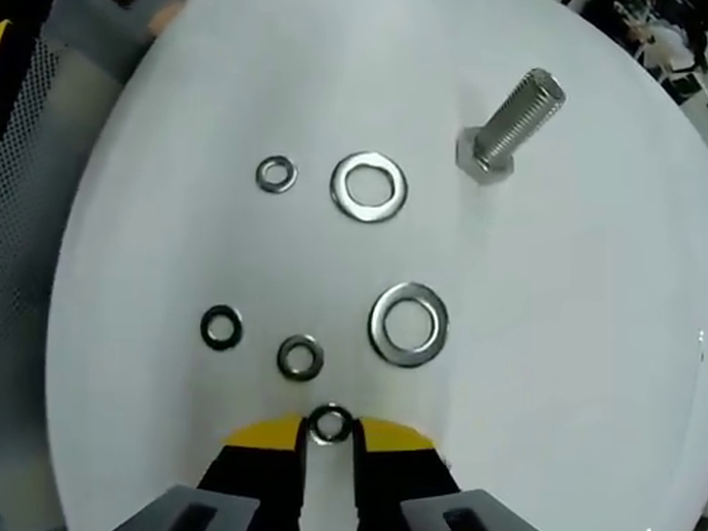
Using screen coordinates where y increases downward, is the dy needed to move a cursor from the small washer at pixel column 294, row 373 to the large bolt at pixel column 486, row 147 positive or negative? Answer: Negative.
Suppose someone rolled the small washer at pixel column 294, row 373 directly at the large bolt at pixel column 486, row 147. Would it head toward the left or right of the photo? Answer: Right.
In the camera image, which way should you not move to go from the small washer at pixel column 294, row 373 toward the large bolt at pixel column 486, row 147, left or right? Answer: Left.
